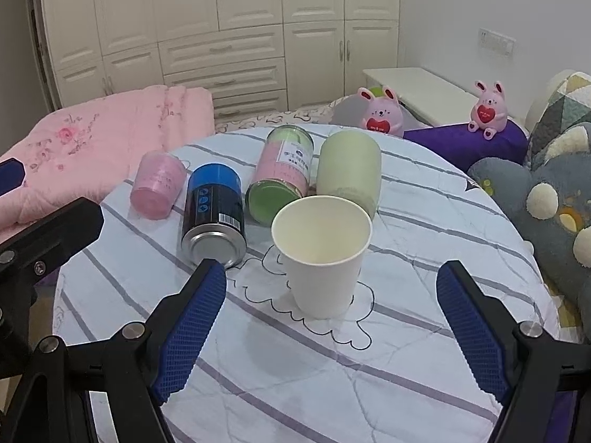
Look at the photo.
- Ignore everything else; how wide is the pink canister @ 283,169?
- 63 mm
